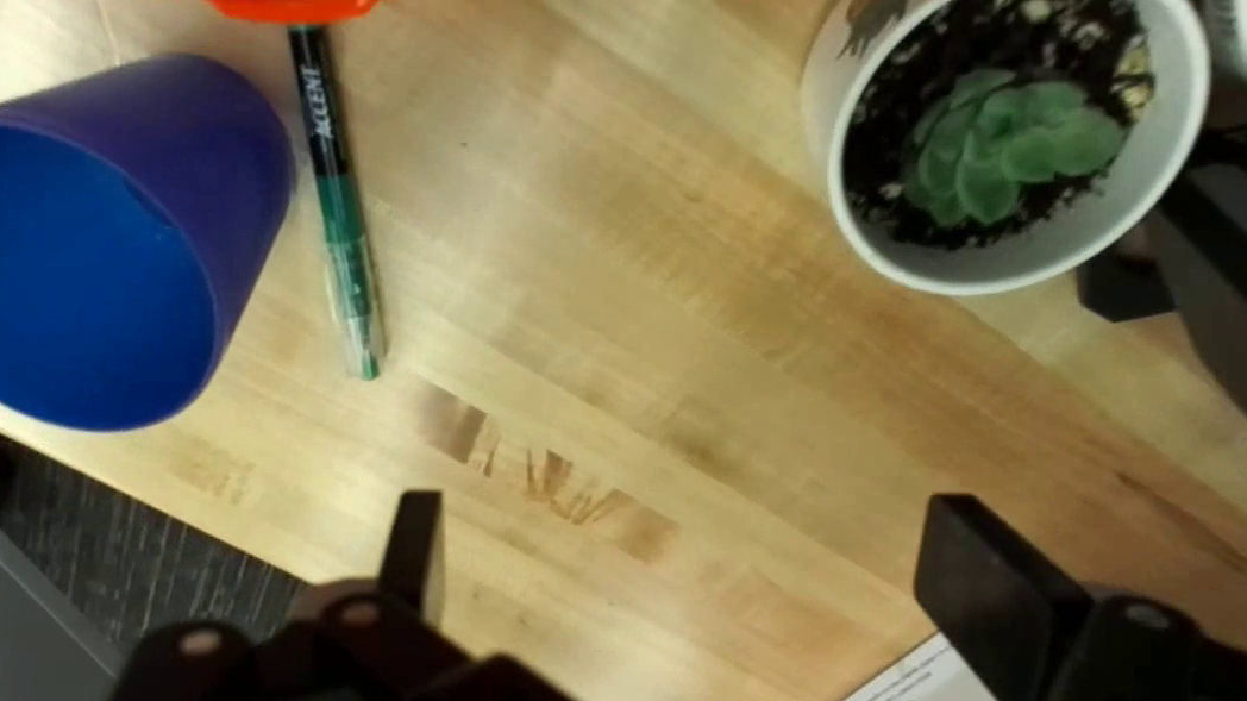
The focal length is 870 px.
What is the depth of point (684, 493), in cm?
34.2
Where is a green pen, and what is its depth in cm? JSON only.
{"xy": [350, 277], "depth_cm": 28.6}
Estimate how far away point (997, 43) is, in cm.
20.4
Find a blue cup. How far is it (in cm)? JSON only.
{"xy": [75, 210], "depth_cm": 26.4}
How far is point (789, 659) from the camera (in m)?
0.397
